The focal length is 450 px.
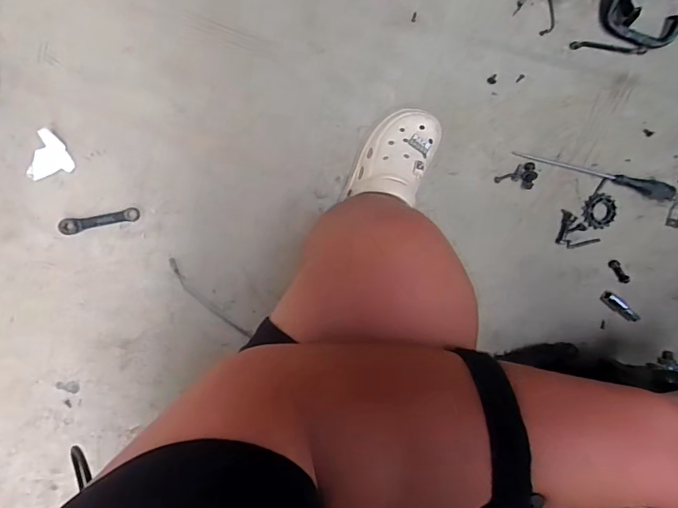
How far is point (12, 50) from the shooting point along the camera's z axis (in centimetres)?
71.8

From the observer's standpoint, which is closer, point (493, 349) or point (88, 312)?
point (88, 312)

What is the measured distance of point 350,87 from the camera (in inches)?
30.03

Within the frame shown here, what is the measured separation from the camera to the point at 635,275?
0.878 metres

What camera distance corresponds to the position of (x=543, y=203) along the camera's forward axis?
803 mm

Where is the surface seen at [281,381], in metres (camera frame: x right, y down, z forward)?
(-0.026, 0.057, 0.203)

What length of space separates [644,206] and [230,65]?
789 millimetres

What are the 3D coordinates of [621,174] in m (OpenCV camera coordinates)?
(0.507, -0.144, 0.807)

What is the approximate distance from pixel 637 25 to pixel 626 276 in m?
0.454

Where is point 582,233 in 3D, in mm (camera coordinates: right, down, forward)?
(445, -38, 825)

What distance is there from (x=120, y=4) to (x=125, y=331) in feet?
1.793

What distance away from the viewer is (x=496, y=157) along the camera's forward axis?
2.628ft

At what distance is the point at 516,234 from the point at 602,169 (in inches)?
7.63

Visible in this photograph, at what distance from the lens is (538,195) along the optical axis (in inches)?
31.41

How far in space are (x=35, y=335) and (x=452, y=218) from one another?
30.03 inches

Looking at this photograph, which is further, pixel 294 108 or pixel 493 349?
pixel 493 349

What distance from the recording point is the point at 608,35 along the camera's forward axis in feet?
2.540

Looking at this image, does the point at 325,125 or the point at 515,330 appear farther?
the point at 515,330

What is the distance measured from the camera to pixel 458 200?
0.818 m

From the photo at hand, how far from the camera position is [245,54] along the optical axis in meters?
0.740

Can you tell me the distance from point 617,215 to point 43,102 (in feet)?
3.346
